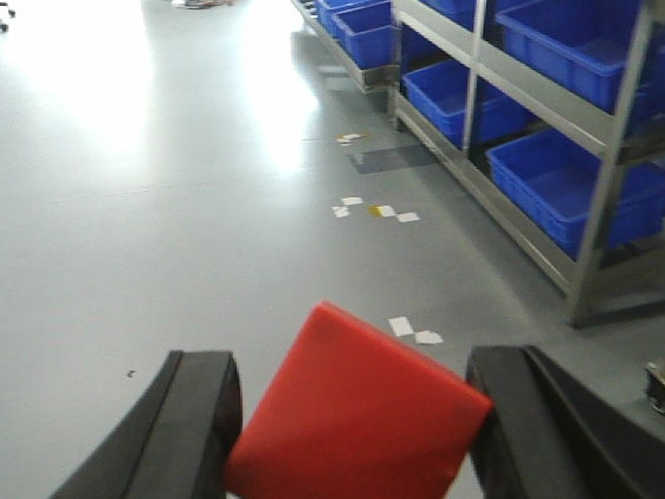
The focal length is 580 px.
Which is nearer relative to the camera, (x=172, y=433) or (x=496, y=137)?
(x=172, y=433)

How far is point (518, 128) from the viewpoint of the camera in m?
2.017

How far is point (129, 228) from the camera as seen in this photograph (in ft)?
6.333

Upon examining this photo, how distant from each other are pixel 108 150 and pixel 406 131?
1.221 metres

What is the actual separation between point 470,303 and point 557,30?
0.782m

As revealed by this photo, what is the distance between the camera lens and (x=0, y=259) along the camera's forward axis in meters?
1.807

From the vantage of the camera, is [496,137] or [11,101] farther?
[11,101]

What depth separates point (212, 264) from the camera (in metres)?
1.765

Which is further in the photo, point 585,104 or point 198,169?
point 198,169

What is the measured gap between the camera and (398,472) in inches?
4.27

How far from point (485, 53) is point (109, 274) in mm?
1254

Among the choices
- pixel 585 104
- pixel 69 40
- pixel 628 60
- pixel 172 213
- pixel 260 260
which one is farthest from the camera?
pixel 69 40

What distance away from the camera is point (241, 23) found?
12.556 ft

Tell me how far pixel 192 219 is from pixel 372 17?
4.454 ft

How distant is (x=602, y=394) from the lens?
1.343 meters

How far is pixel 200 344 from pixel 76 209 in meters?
0.837

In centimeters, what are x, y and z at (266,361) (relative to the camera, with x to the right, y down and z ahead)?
(-16.0, 27.4, 145.2)

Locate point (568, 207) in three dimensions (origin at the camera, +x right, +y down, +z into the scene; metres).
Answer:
(0.665, -0.119, 1.635)

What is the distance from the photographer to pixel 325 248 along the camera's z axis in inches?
71.37

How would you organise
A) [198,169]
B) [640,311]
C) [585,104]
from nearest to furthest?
[585,104]
[640,311]
[198,169]

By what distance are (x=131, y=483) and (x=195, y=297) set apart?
160.7 cm

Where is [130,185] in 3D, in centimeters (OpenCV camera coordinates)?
(-73.3, -23.6, 215.4)

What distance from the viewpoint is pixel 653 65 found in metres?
1.123
